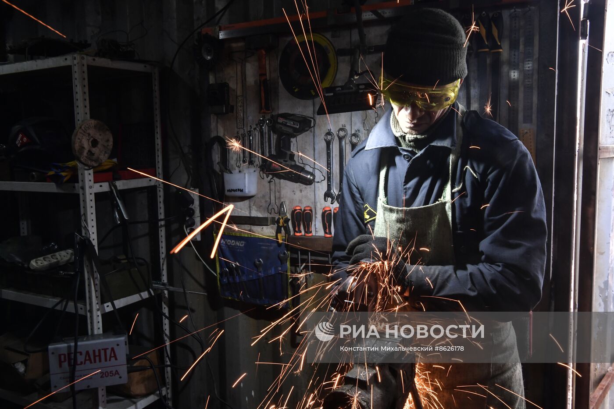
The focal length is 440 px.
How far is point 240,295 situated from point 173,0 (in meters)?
1.67

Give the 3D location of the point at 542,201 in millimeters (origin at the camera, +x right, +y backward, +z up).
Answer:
(879, -1633, 11)

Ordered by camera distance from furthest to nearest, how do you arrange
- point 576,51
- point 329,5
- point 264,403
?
point 264,403 > point 329,5 > point 576,51

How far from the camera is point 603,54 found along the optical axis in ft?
5.33

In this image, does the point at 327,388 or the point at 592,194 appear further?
the point at 327,388

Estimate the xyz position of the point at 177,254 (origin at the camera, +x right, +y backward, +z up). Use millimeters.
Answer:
(-760, -2570, -294)

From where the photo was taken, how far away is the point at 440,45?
162cm

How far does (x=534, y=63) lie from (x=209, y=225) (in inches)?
68.5

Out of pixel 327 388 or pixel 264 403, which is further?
pixel 264 403

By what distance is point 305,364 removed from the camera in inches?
91.7

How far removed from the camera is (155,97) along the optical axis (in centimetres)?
240

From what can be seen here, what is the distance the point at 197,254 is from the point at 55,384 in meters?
0.93

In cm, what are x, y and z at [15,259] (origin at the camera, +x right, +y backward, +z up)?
(-158, -238, -30)

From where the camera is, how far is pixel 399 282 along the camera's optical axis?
1.80 meters

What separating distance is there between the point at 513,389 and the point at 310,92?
1542mm

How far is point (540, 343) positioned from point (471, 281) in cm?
40

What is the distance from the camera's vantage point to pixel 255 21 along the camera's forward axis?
2.14m

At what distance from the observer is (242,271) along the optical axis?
7.68 feet

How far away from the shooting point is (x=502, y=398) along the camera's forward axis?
1.72 meters

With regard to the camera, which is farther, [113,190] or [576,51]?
[113,190]

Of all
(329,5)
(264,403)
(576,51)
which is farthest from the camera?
(264,403)

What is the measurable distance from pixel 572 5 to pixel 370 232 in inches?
44.7

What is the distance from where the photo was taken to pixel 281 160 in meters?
2.18
